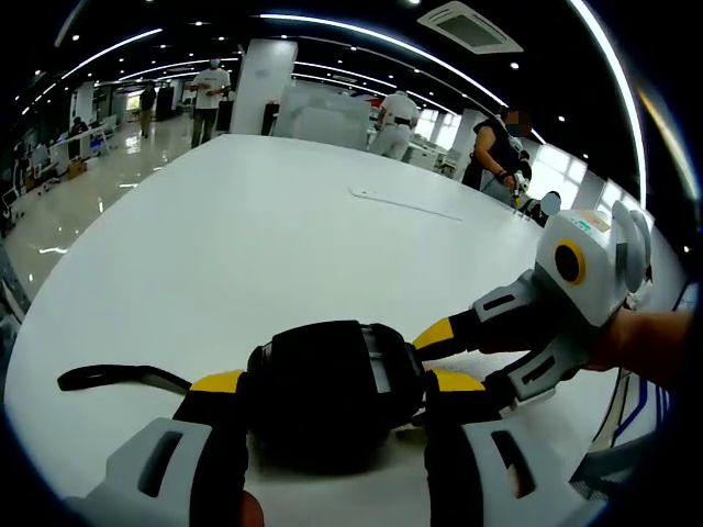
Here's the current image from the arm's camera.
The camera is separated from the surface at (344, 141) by 98 cm.
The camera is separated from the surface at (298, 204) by 36 cm.
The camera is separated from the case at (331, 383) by 7 cm.
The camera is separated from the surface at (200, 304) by 17 cm.
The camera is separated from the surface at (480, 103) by 381 cm.
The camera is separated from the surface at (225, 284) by 20 cm.
